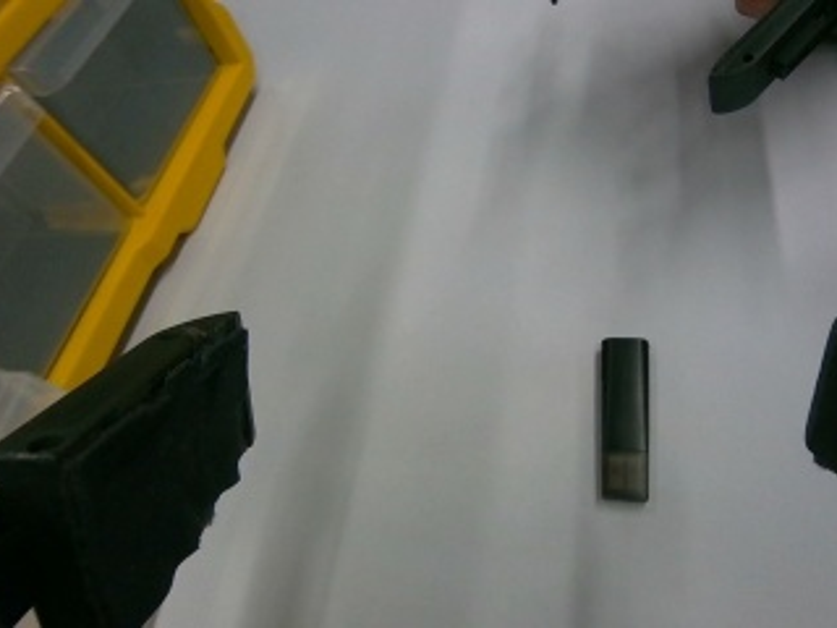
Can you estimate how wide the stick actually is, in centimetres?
1.7 centimeters
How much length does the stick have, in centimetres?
6.0 centimeters
